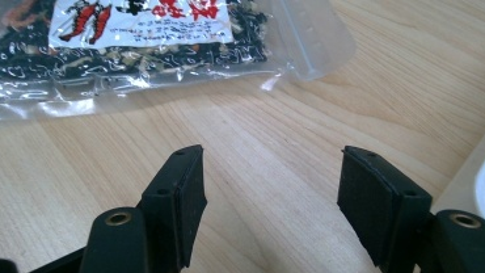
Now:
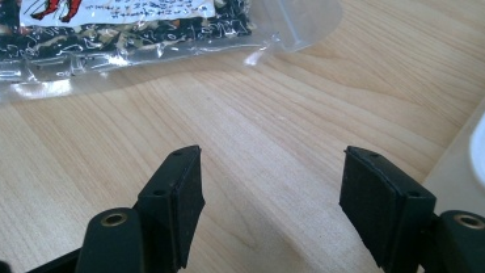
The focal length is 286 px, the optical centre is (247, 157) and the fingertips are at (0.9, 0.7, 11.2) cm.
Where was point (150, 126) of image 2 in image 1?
[168, 147]
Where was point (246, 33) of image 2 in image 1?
[262, 60]
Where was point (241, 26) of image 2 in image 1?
[257, 53]
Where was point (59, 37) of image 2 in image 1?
[85, 58]
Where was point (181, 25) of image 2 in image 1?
[200, 50]
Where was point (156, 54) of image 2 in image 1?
[176, 77]
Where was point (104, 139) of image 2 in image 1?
[125, 159]
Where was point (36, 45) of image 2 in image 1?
[63, 65]
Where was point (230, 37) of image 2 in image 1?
[246, 63]
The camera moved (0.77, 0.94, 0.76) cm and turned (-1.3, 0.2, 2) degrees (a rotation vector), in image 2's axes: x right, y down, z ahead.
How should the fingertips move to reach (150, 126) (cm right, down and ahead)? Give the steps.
Same point in image 1: (168, 147)
Lens distortion: small
With the camera's turn undone = (168, 147) rotated by (1.3, -0.2, -2) degrees = (166, 143)
Shift in y = 143 - 126 = 17 px
Pixels from centre = 143 - 157 = -14 px
Depth = (focal length · move down - pixels from centre · move ahead) / shift = (286 · 0.94 - (-14) · 0.76) / 17 = (268.84 - (-10.64)) / 17 = 279.48 / 17 = 16.4 cm
Right of the camera = (x - centre x) · depth / focal length = (150 - 247) · 16.4 / 286 = -5.6 cm
Down from the camera = (y - centre y) · depth / focal length = (126 - 157) · 16.4 / 286 = -1.8 cm
Offset = (right, down, depth) - fingertips = (-5.6, -1.8, 16.4) - (0.9, 0.7, 11.2) = (-6.5, -2.5, 5.2) cm
Is that point where the fingertips would close? no
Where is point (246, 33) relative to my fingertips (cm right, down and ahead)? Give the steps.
Same point in image 1: (262, 60)
Lens distortion: small
With the camera's turn undone = (262, 60) rotated by (1.3, -0.2, -2) degrees = (258, 52)
Shift in y = 52 - 33 = 19 px
Pixels from centre = 52 - 157 = -105 px
Depth = (focal length · move down - pixels from centre · move ahead) / shift = (286 · 0.94 - (-105) · 0.76) / 19 = (268.84 - (-79.8)) / 19 = 348.64 / 19 = 18.3 cm
Right of the camera = (x - centre x) · depth / focal length = (246 - 247) · 18.3 / 286 = -0.1 cm
Down from the camera = (y - centre y) · depth / focal length = (33 - 157) · 18.3 / 286 = -7.9 cm
Offset = (right, down, depth) - fingertips = (-0.1, -7.9, 18.3) - (0.9, 0.7, 11.2) = (-1.0, -8.6, 7.1) cm
Is that point where the fingertips would close? no
